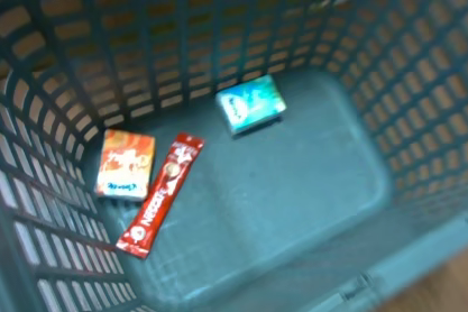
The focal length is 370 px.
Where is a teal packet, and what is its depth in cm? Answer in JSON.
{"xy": [251, 101], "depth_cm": 45.3}
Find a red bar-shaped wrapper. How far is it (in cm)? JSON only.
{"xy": [136, 240], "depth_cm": 39.5}
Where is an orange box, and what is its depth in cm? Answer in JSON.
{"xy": [129, 147], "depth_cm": 40.3}
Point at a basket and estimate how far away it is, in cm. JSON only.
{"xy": [448, 119], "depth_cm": 38.7}
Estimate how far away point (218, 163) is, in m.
0.45
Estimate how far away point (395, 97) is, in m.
0.44
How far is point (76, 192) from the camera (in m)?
0.35
